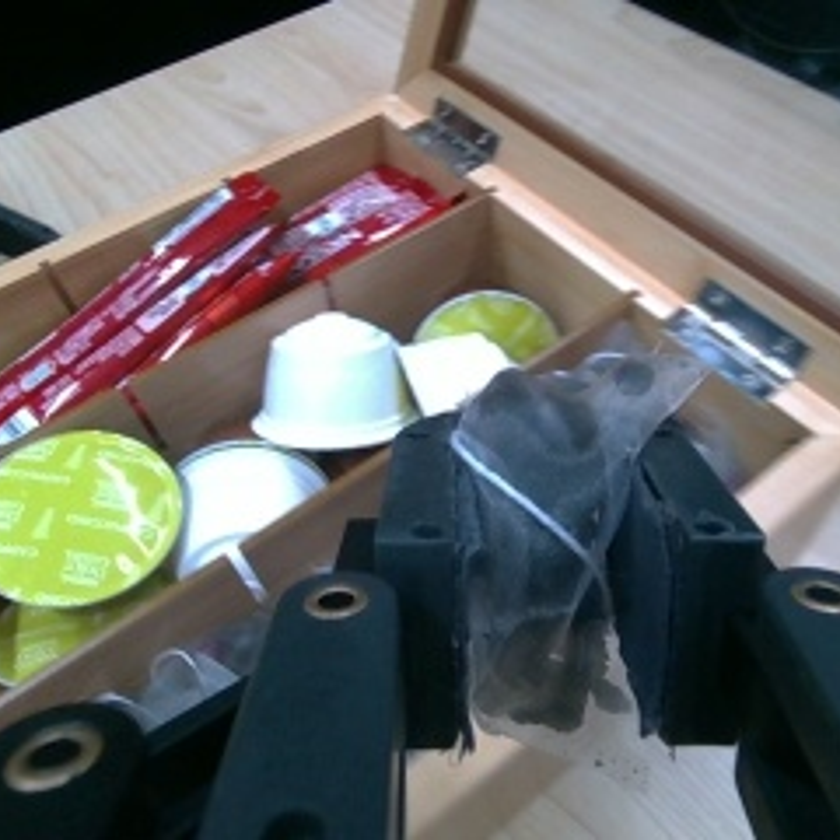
Ignore everything else; how wide is the metal hinge near (722, 330)? Measure in cm. Round it. Reply in plain English. -> Somewhere near 2 cm.
What is the longest measurement of the metal hinge near (722, 330)? Measure in cm. Round it. Reply in plain English. -> Somewhere around 4 cm.
